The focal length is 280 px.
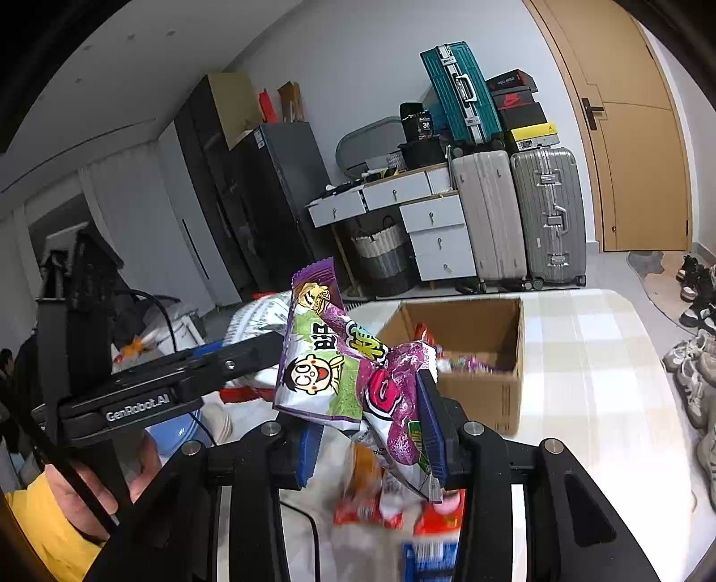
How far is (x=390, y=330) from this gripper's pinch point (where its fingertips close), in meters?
0.34

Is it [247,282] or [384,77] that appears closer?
[384,77]

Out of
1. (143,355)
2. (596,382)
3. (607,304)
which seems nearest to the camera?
(596,382)

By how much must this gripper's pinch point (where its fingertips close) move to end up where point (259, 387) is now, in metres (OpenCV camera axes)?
(-0.070, 0.010, 0.025)

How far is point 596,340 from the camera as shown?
39.6 centimetres

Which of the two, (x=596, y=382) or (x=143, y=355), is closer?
(x=596, y=382)

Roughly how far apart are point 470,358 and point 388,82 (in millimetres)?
2350

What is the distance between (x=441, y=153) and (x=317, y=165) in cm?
126.2

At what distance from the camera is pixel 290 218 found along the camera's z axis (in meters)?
2.19

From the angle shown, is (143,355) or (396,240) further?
(396,240)

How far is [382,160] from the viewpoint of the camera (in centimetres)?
196.0

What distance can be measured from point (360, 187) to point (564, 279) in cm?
154.5

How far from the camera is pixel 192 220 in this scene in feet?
9.62

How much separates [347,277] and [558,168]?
1.93 metres

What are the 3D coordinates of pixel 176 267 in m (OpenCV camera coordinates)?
(-2.724, -0.592, 3.110)

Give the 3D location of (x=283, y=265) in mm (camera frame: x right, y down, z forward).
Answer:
(-866, -435, 2571)

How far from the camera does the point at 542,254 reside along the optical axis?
1487 mm

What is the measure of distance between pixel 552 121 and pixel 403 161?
127.7 centimetres

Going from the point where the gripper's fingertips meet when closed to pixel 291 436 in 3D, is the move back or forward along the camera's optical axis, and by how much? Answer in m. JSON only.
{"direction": "back", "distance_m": 0.053}

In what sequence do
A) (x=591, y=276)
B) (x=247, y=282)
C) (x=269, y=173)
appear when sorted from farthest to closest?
(x=247, y=282) > (x=269, y=173) > (x=591, y=276)

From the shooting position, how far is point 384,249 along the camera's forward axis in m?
2.04

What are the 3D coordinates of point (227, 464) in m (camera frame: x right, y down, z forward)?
(-0.041, 0.044, 0.061)

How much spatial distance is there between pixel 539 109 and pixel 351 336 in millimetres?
1902

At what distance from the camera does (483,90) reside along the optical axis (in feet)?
3.83

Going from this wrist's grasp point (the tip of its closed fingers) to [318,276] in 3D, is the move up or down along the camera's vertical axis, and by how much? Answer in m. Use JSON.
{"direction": "up", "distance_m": 0.051}

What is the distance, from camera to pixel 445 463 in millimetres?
65

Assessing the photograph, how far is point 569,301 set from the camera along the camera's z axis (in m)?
0.53
